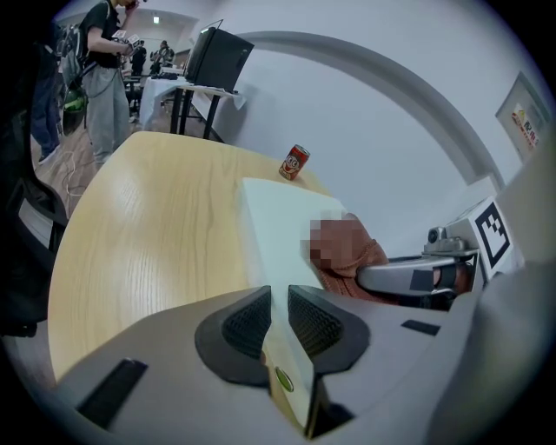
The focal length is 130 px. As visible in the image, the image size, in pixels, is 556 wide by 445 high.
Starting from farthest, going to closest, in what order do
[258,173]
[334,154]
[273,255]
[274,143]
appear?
[274,143], [334,154], [258,173], [273,255]

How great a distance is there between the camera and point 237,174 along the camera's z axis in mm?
271

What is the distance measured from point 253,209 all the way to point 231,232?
60 mm

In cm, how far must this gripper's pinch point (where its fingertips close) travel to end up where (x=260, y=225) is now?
6.7

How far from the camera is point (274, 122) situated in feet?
3.324

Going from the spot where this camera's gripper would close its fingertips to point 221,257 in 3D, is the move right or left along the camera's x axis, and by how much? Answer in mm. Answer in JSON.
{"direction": "left", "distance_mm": 82}

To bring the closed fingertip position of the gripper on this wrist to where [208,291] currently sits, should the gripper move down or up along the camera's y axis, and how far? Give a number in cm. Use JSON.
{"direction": "down", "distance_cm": 2.6}

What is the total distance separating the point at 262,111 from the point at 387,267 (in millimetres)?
1494

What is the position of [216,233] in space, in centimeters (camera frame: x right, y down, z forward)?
(-8.8, 1.6, 17.5)

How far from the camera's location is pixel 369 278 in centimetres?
10.8

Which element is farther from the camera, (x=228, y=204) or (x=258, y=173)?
(x=258, y=173)

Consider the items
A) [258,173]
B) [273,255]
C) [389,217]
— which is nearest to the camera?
[273,255]

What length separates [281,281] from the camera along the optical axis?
0.390 ft

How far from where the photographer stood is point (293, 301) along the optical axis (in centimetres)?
9.9

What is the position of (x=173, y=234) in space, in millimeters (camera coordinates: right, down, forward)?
(-136, 16, 142)

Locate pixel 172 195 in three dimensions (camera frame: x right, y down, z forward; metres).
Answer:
(-0.164, -0.040, 0.168)

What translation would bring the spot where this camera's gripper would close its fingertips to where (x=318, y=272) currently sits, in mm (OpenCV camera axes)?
(36, 3, 29)

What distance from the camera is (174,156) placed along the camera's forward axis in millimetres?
209

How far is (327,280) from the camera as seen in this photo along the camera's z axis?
0.412 ft

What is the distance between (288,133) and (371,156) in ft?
2.188

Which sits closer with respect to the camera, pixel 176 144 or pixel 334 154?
pixel 176 144

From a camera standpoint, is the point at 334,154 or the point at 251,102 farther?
the point at 251,102

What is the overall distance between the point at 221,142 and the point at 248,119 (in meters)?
0.600

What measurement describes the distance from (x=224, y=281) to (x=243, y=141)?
156.4 cm

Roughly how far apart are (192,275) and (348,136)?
1.025 meters

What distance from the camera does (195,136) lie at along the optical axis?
1.463 meters

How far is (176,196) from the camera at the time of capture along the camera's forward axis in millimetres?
171
